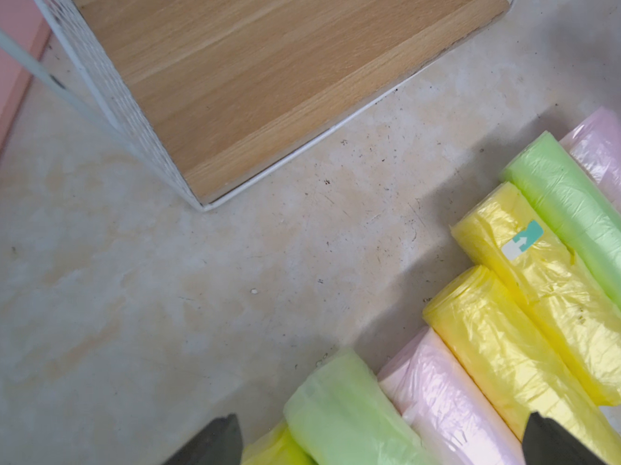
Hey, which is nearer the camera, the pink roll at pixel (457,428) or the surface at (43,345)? The pink roll at pixel (457,428).
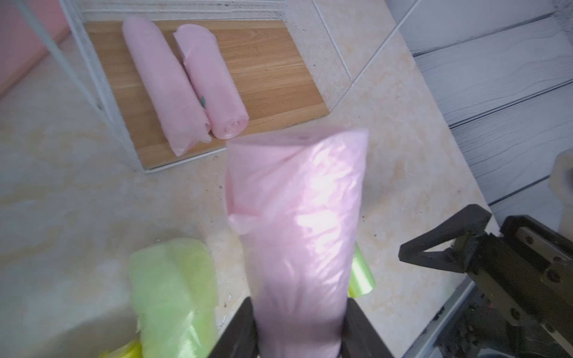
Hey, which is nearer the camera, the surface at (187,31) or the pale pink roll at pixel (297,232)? The pale pink roll at pixel (297,232).
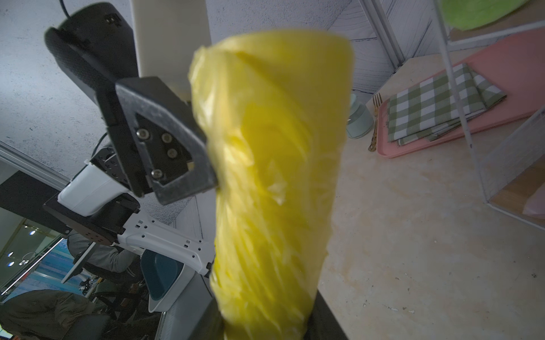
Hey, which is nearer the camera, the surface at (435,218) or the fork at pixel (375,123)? The surface at (435,218).
